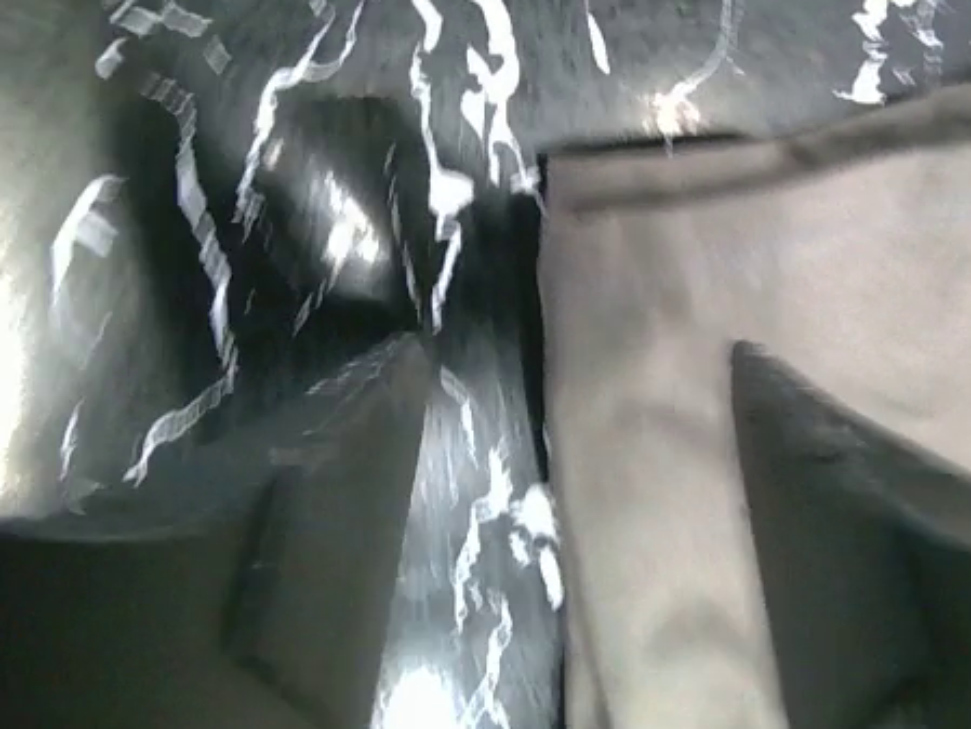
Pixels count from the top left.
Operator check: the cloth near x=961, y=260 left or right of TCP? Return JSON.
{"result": "right"}
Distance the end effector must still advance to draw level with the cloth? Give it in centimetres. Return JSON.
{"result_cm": 4.7}
